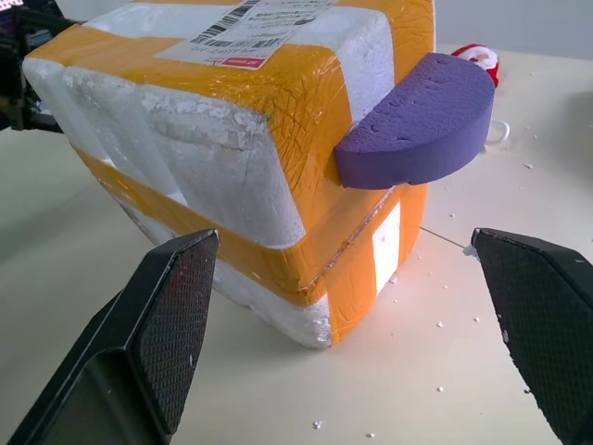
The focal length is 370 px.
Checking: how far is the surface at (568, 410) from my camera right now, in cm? About 6.6 centimetres from the camera.
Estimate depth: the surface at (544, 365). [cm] Depth: 7.2 centimetres.
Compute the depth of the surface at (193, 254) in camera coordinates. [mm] 84 millimetres.
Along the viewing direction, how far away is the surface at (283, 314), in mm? 233 millimetres, roughly.
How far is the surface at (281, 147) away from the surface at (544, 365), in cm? Roughly 8.4 centimetres in a straight line.
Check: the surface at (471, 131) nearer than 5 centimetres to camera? No.
